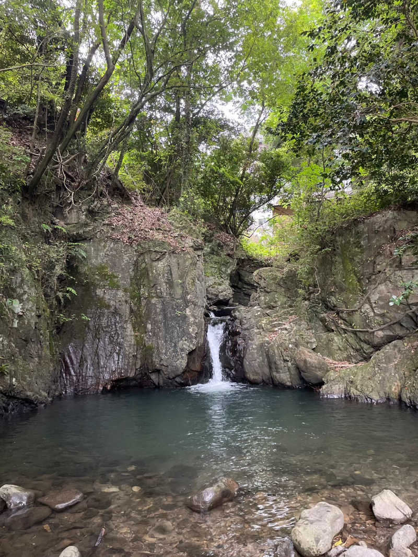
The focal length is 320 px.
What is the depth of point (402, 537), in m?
3.191
